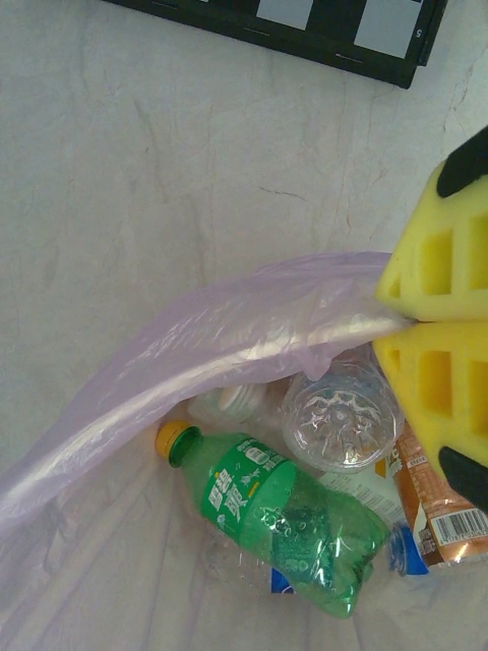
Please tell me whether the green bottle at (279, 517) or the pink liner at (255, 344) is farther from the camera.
The green bottle is farther.
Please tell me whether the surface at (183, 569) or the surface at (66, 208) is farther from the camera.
The surface at (66, 208) is deeper.
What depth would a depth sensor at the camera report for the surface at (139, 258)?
38.4 centimeters from the camera.
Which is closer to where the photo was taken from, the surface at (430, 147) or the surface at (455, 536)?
Should be the surface at (455, 536).
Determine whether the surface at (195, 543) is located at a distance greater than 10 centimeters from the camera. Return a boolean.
true
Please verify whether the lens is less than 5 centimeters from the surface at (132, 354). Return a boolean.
false
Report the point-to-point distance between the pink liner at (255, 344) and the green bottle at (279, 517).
Looks like 16.0 centimeters.
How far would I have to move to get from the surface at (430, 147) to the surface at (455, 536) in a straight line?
Looks like 31.1 centimeters.
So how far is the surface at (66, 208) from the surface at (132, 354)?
The distance is about 34.4 centimeters.
